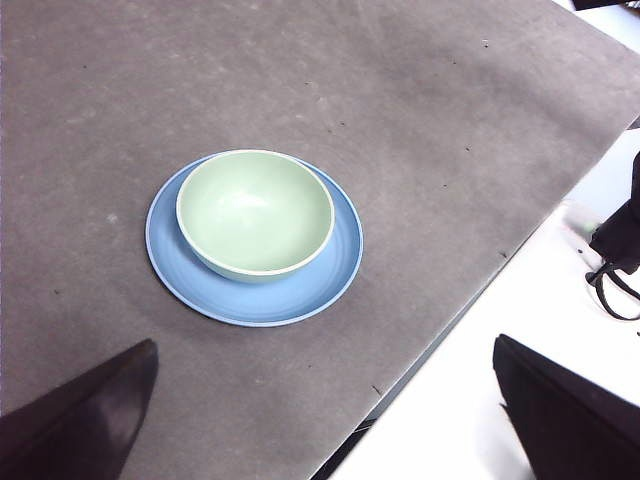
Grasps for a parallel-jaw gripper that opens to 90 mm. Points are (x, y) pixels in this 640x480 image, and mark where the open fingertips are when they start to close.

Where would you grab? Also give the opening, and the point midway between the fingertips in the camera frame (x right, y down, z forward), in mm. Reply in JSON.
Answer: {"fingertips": [[261, 229], [265, 304]], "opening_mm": 81, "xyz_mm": [-60, 23, 426]}

